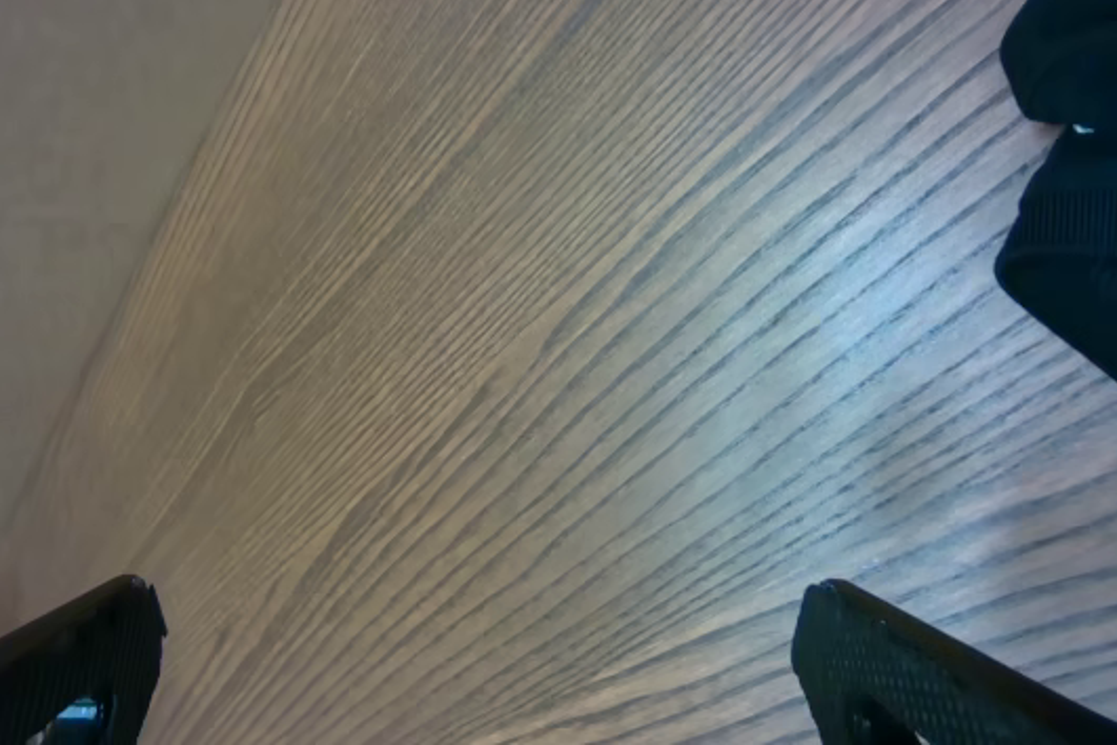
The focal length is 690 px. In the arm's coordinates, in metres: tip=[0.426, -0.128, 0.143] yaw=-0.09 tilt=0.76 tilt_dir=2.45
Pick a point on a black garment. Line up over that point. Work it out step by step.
Black garment: at (1080, 47)
Going straight down, the gripper lands at: (776, 464)
Error right in the picture ≈ 0.069 m
Error up in the picture ≈ 0.107 m
Picture right, in the arm's axes = (cos(yaw), sin(yaw)) = (cos(-0.09), sin(-0.09)) = (0.996, -0.090)
Picture up, in the arm's axes = (-sin(yaw), cos(yaw)) = (0.090, 0.996)
Move = error right × picture right + error up × picture up = 0.069 × (0.996, -0.090) + 0.107 × (0.090, 0.996) = (0.078, 0.100) m
Goal = tip + move = (0.426, -0.128) + (0.078, 0.100) = (0.504, -0.028) m
Distance to move = √(0.078² + 0.100²) = 0.127 m
Lined up to begin with (within 0.02 m)? 0.127 ≥ 0.02, so no
